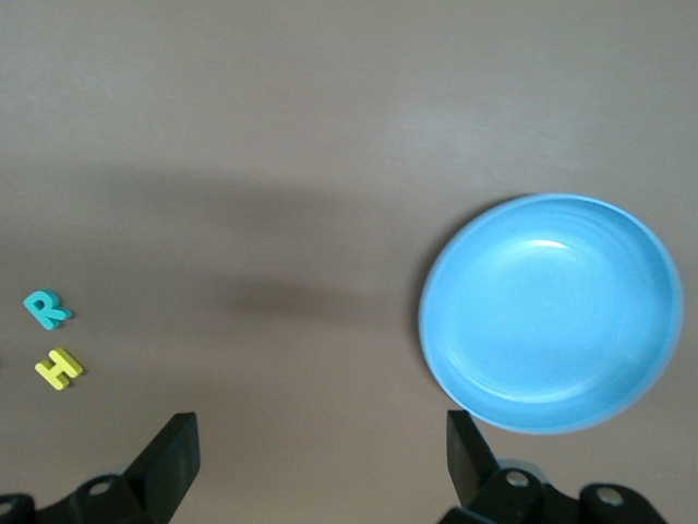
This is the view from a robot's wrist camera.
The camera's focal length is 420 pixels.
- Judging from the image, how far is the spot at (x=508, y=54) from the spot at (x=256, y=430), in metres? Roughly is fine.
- 0.38 m
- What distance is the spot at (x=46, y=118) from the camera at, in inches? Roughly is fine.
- 13 in
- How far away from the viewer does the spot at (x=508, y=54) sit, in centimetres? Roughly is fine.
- 31 cm
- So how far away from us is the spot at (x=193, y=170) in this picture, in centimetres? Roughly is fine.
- 34 cm
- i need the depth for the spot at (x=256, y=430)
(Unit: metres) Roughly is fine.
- 0.39 m
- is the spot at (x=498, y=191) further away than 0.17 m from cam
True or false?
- true
